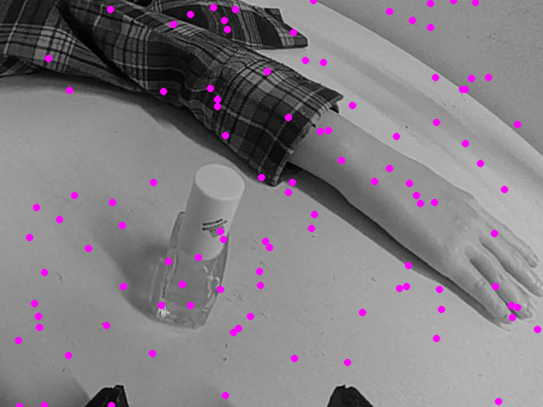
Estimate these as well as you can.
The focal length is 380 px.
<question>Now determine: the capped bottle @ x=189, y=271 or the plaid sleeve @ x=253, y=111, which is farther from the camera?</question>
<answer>The plaid sleeve</answer>
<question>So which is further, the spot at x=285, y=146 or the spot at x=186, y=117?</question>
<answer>The spot at x=186, y=117</answer>
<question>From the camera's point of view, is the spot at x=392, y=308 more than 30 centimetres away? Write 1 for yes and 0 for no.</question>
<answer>0</answer>
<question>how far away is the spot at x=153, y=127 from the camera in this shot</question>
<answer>22.4 centimetres</answer>
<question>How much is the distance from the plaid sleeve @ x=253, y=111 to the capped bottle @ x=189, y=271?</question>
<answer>10.7 centimetres</answer>
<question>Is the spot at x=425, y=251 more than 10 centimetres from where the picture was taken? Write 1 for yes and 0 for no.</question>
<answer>1</answer>
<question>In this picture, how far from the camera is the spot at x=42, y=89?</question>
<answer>21.9 centimetres</answer>
